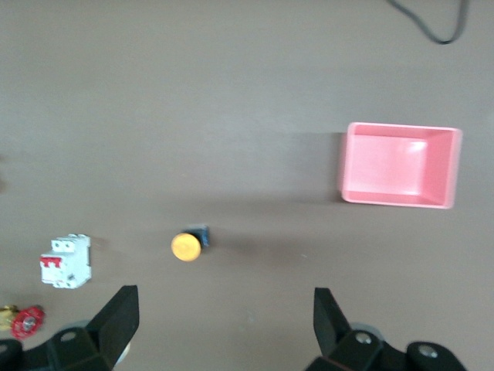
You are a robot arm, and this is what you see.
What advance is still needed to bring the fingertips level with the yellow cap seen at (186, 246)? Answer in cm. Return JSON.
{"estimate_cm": 25.3}

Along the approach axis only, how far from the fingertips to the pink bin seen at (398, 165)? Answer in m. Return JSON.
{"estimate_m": 0.312}

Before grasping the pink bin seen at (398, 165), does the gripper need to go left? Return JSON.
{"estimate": false}

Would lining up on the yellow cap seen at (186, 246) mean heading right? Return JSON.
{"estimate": false}

